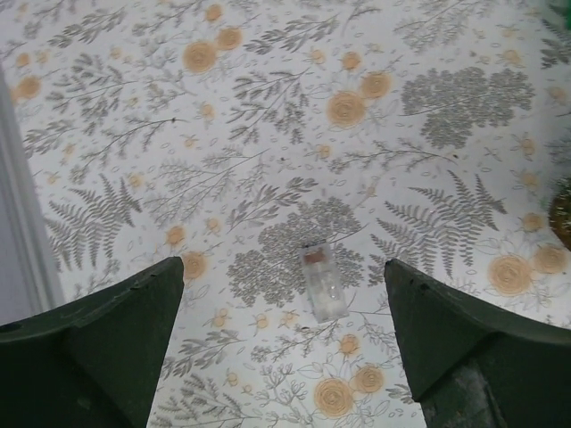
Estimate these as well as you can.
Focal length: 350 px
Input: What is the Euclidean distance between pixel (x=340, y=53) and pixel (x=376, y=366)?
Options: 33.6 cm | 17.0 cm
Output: 33.6 cm
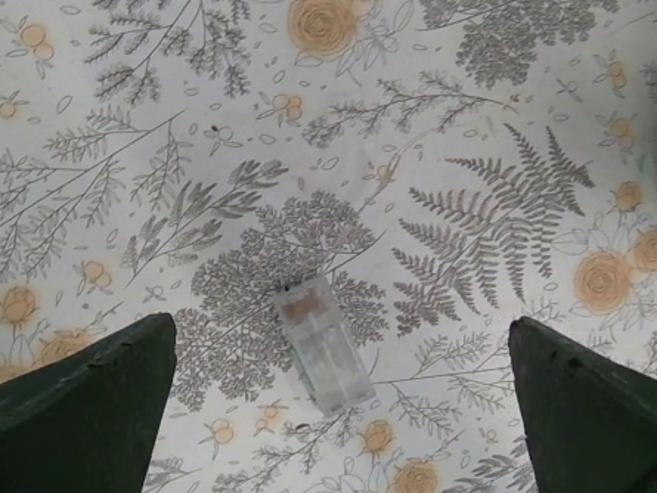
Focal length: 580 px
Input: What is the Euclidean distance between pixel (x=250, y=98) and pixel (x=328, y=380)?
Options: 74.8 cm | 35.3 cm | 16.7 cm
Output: 16.7 cm
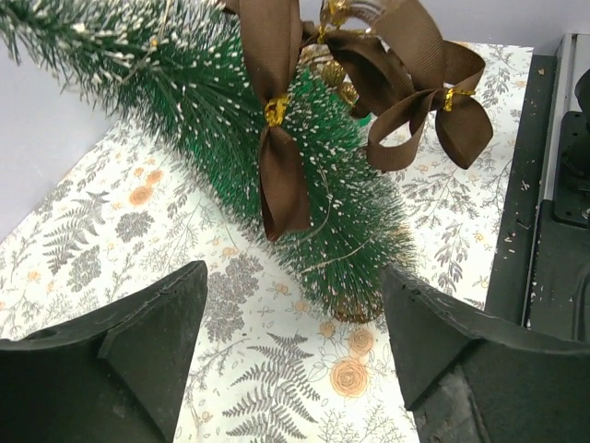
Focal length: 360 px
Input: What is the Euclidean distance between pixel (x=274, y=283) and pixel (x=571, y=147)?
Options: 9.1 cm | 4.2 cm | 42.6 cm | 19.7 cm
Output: 42.6 cm
